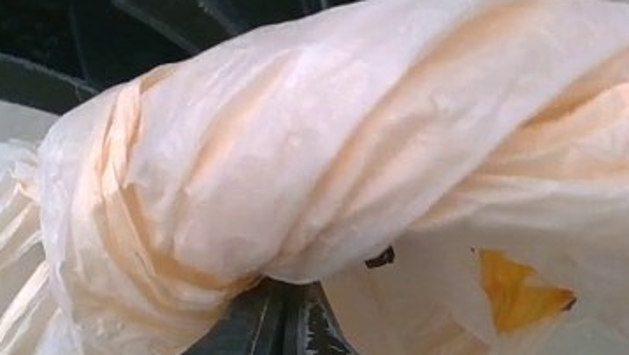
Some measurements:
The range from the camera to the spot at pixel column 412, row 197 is 10.9 centimetres.
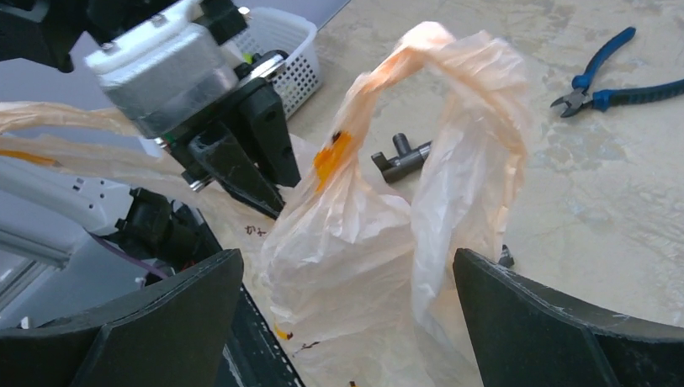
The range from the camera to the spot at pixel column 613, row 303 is 33.2 centimetres.
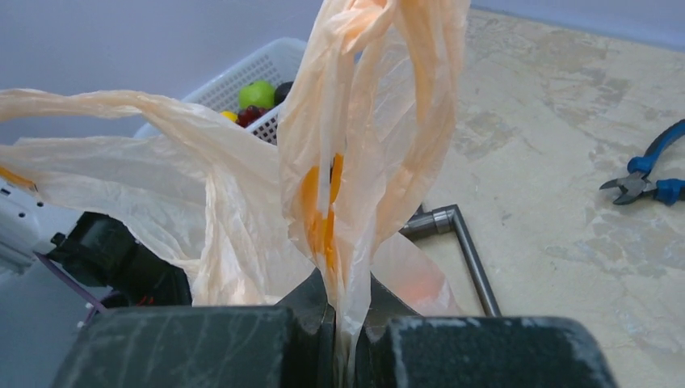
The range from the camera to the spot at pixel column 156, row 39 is 60.3 centimetres.
